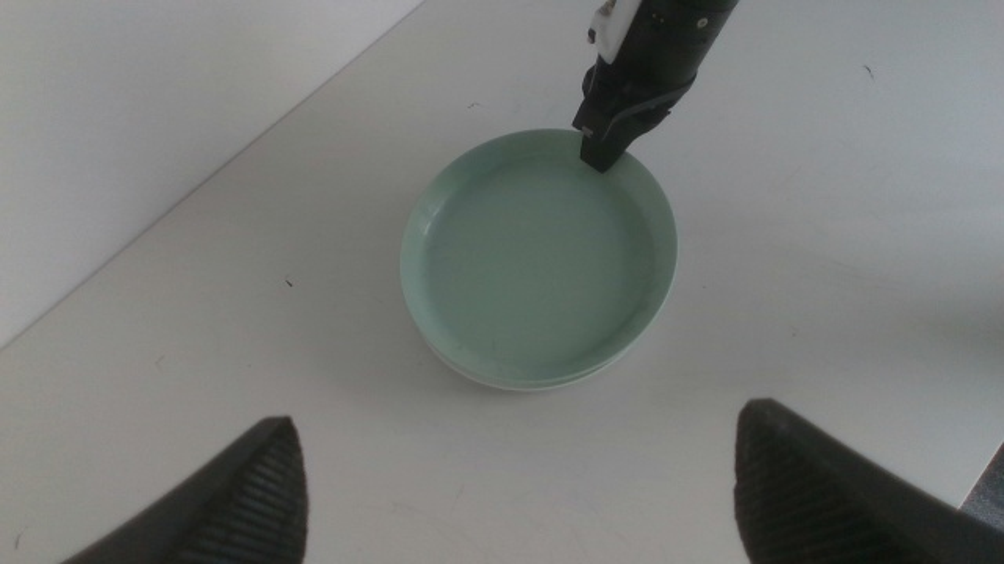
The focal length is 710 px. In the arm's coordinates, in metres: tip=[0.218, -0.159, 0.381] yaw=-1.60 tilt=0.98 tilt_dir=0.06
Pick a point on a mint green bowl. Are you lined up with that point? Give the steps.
Mint green bowl: pixel (538, 249)
Going straight down, the gripper lands: below the picture
Offset right in the picture: about -0.024 m
Offset up in the picture: about 0.283 m
Picture right, in the arm's axes = (cos(yaw), sin(yaw)) = (cos(-1.60), sin(-1.60)) = (-0.029, -1.000)
Picture up, in the arm's axes = (-sin(yaw), cos(yaw)) = (1.000, -0.029)
Move = offset right * picture right + offset up * picture up = -0.024 * (-0.029, -1.000) + 0.283 * (1.000, -0.029) = (0.284, 0.016) m
Target = tip + move = (0.218, -0.159) + (0.284, 0.016) = (0.502, -0.143) m
Distance to move = sqrt(0.284^2 + 0.016^2) = 0.284 m
Lined up (within 0.02 m)? 0.284 >= 0.02, so no
